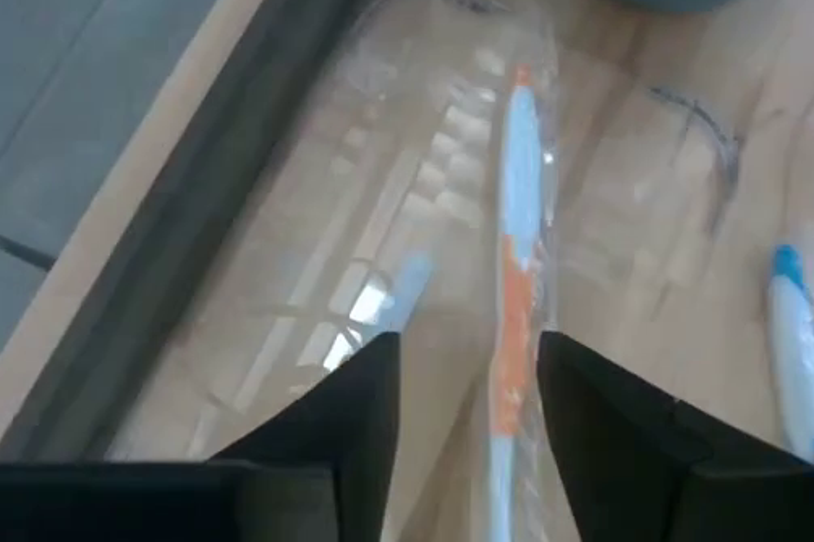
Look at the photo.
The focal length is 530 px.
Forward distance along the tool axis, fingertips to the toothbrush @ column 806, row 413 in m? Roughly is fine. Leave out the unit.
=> 0.04
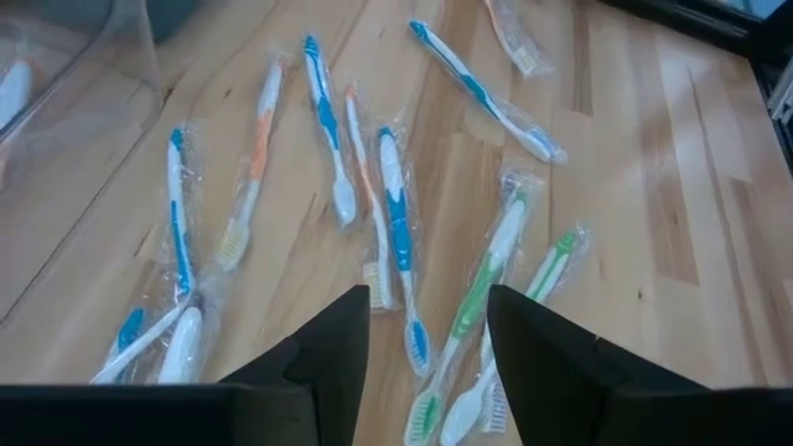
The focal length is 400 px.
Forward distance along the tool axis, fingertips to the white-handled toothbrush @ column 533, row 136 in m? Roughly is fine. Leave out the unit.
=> 0.26
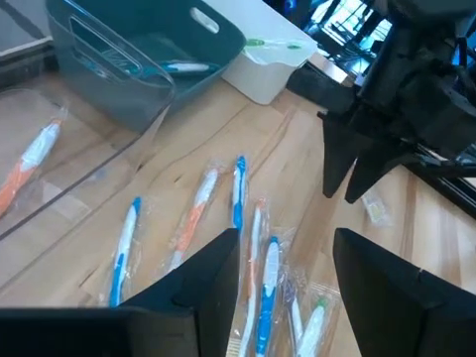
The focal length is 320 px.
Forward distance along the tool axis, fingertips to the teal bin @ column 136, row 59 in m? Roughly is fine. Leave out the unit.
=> 0.19
